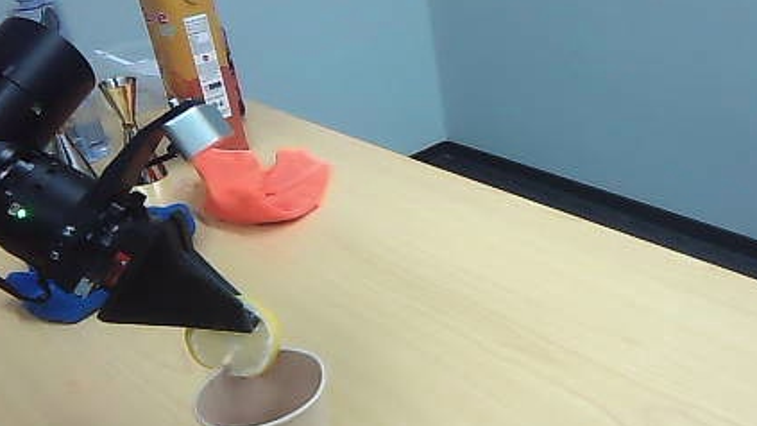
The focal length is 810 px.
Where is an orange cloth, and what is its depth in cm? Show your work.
Position in the image: (246, 194)
Endpoints: (204, 184), (326, 187)
Size in the image = √((326 - 204)² + (187 - 184)²) = 122 px
Actual size ≈ 13.1 cm
Depth = focal length × actual size / size in the image = 810 × 13.1 / 122 = 87.0 cm
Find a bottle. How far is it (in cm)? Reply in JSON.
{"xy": [83, 131], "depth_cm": 104.4}
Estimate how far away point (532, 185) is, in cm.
269.1
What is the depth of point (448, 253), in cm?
78.2
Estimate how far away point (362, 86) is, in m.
2.601
